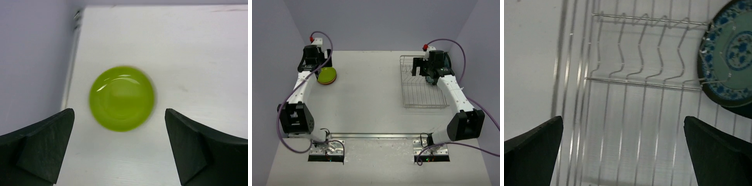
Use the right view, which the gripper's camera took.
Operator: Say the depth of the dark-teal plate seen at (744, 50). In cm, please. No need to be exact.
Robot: 27 centimeters
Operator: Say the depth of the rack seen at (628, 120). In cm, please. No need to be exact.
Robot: 36 centimeters
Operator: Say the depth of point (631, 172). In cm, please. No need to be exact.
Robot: 35 centimeters
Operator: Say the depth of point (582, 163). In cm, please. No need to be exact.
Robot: 36 centimeters
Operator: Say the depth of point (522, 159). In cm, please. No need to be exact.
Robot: 9 centimeters
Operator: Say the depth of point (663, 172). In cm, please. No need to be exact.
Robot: 35 centimeters
